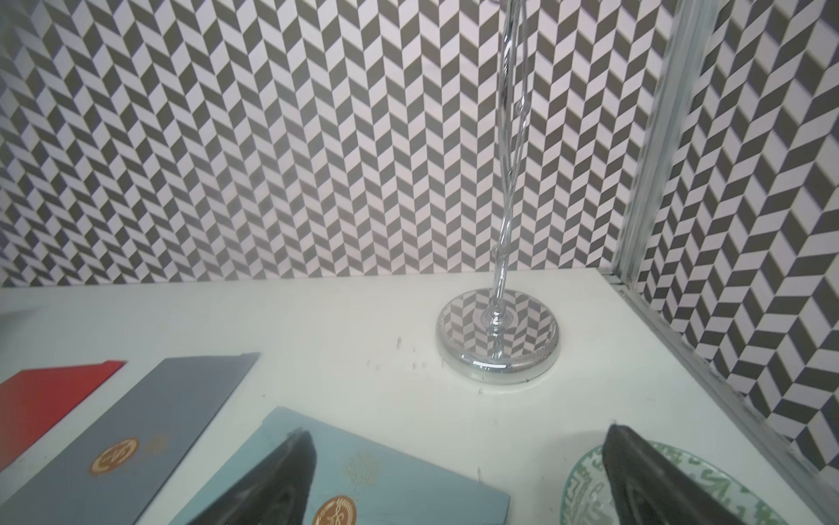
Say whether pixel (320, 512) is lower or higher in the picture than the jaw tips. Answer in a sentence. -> In the picture, pixel (320, 512) appears lower than the jaw tips.
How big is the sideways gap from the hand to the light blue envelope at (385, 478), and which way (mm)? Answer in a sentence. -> The lateral move that lines the hand up with the light blue envelope at (385, 478) is 40 millimetres left.
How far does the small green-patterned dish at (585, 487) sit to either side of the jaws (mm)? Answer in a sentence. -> For the fingers to line up with the small green-patterned dish at (585, 487), the hand should shift 100 millimetres right.
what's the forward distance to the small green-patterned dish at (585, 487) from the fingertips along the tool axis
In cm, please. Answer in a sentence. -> To be level with the small green-patterned dish at (585, 487), the gripper must still advance 5.8 centimetres.
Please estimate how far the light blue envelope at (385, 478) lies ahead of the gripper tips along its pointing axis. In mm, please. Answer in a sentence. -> Ignoring sideways offset, the light blue envelope at (385, 478) is ahead of the fingertips along the approach axis by 67 millimetres.
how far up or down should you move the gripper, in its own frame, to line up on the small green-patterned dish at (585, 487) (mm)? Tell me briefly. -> The gripper should go 125 millimetres down.
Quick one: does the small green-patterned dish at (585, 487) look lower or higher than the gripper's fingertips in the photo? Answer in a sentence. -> In the photo, the small green-patterned dish at (585, 487) appears lower than the gripper's fingertips.
